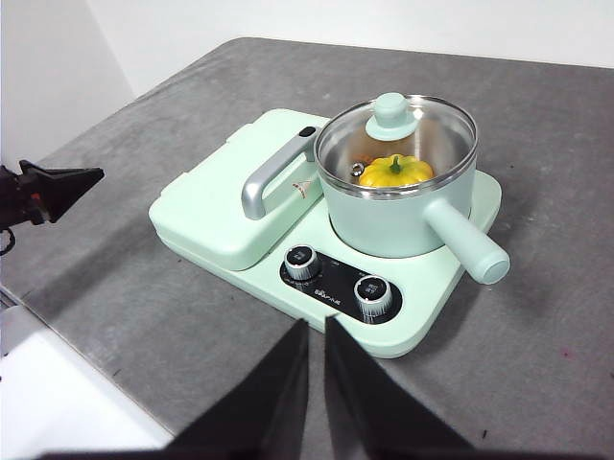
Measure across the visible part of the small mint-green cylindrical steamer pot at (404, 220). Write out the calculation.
Real size ≈ 14.0 cm
Edges: (330, 214), (473, 180)
Size in pixels = √((473 − 330)² + (214 − 180)²) = 147 px
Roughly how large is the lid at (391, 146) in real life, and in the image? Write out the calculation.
Real size ≈ 15.1 cm
Edges: (315, 146), (475, 146)
Size in pixels = 475 − 315 = 160 px
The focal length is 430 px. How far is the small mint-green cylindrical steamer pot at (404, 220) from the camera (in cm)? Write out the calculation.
Depth = focal length × real size / size in pixels = 430 × 14.0 / 147 = 41.0 cm
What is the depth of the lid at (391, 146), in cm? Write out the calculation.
Depth = focal length × real size / size in pixels = 430 × 15.1 / 160 = 40.6 cm
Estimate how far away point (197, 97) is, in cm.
91.8
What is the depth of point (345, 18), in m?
0.91
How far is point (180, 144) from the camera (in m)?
0.79
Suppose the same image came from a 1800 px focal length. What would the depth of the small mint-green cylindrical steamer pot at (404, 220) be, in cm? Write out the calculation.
Depth = focal length × real size / size in pixels = 1800 × 14.0 / 147 = 171.4 cm
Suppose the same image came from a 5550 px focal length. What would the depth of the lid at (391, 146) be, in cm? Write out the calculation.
Depth = focal length × real size / size in pixels = 5550 × 15.1 / 160 = 523.8 cm
